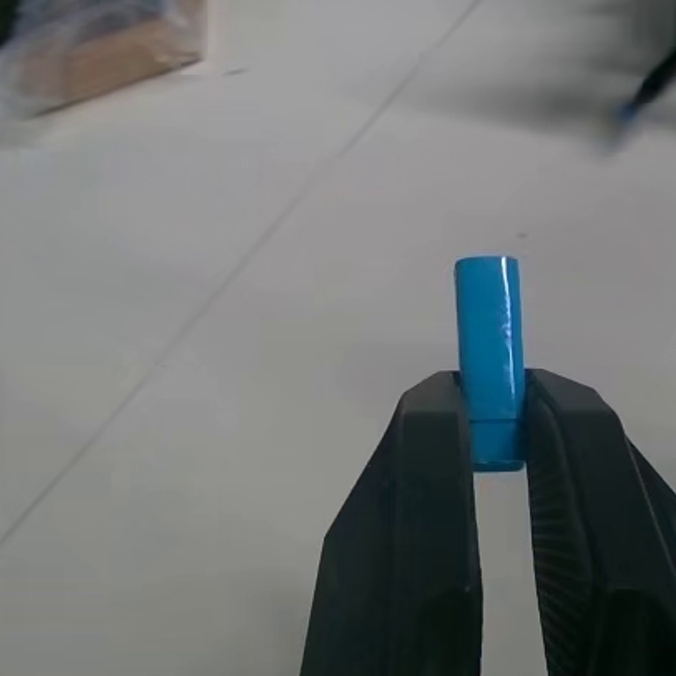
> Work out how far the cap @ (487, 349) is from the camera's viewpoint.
9.7 centimetres
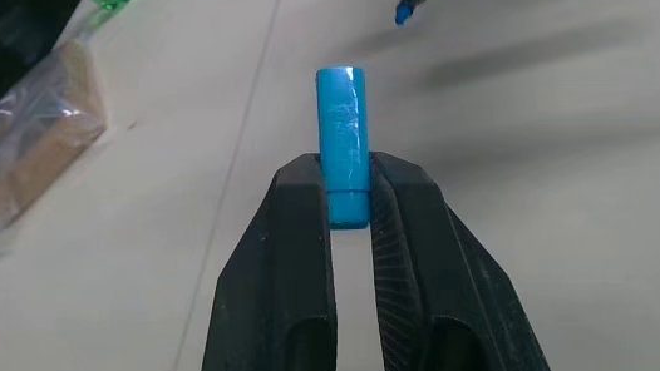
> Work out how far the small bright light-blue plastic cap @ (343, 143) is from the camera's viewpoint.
9.8 centimetres
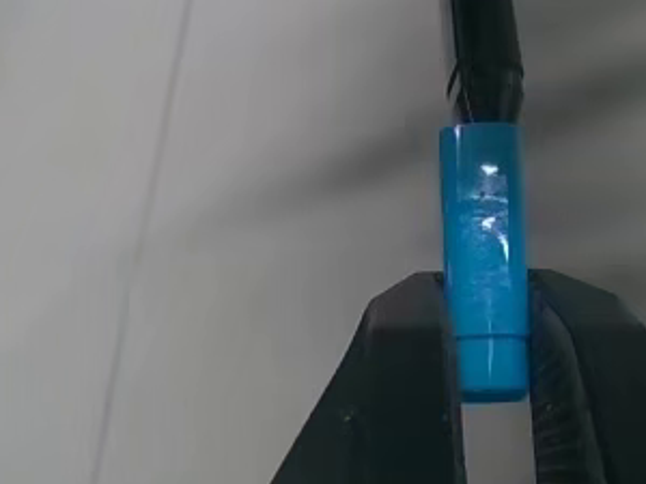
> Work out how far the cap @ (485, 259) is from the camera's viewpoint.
9.9 centimetres
